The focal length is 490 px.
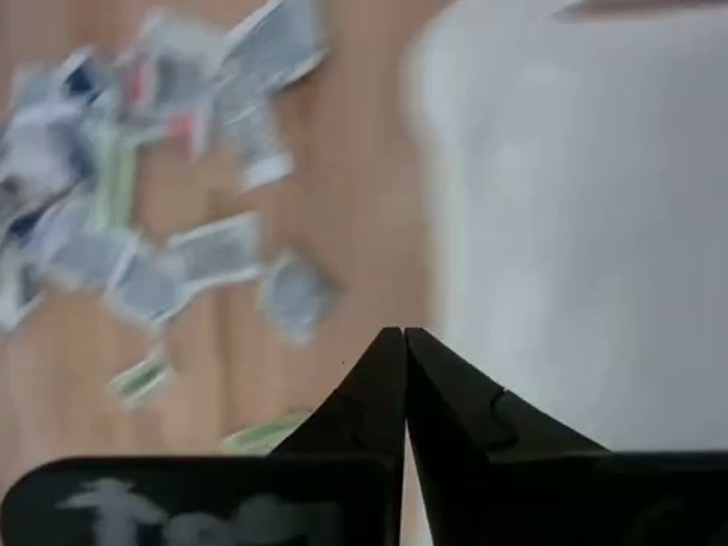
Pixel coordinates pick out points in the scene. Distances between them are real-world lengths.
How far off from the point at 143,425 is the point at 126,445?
2.5 centimetres

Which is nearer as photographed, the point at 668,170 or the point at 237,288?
the point at 668,170

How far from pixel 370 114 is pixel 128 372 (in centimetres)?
22.5

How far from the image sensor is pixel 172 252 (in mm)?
274

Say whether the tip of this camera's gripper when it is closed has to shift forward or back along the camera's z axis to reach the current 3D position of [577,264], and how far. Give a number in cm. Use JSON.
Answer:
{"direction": "forward", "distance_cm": 10.2}

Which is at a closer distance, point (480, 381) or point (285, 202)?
point (480, 381)

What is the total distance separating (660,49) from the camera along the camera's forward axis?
0.604ft

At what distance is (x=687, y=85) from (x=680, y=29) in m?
0.02

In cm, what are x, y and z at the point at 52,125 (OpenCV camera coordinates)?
(-16.9, -8.0, 26.3)

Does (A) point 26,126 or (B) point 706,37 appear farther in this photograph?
(A) point 26,126

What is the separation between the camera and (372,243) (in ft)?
0.79

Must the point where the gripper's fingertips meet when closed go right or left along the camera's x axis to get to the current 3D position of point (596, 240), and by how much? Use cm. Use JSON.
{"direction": "right", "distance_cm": 8.7}

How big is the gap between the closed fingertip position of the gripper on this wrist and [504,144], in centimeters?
13.3

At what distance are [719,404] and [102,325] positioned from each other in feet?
1.10

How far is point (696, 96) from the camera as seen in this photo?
18.3 cm

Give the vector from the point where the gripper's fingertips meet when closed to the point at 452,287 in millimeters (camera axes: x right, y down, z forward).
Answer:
(32, -12, 124)

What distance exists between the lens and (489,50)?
0.20 m

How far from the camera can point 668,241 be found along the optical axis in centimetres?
19.8

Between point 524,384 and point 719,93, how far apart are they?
0.465 ft

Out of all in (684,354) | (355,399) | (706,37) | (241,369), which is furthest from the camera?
(241,369)

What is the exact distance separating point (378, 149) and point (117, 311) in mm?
195

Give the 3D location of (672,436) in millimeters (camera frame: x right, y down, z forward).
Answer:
(137, 72, 216)

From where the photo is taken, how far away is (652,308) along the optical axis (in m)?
0.21

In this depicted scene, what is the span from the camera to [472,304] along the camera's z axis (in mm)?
231

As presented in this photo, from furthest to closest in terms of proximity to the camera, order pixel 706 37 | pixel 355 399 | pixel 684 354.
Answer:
1. pixel 684 354
2. pixel 706 37
3. pixel 355 399

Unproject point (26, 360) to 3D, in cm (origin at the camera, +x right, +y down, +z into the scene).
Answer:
(-23.9, 6.2, 34.4)

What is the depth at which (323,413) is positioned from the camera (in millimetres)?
68
